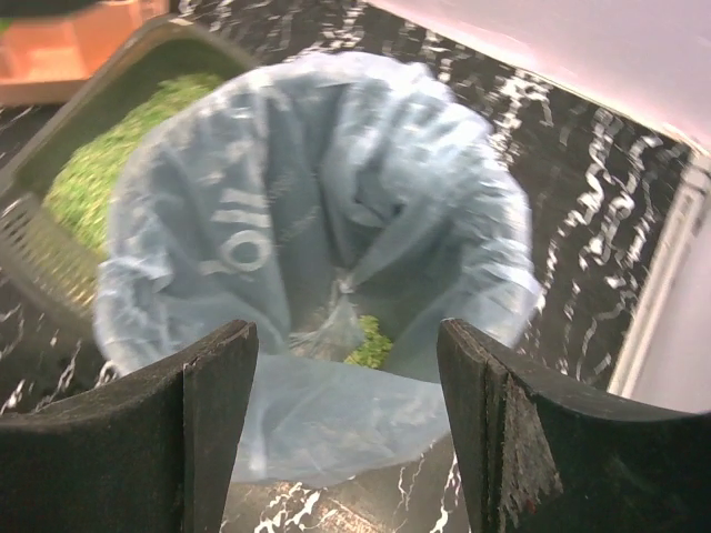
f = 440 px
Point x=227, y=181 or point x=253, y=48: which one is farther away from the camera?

point x=253, y=48

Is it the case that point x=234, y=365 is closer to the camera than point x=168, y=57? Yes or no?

yes

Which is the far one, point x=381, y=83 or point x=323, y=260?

point x=323, y=260

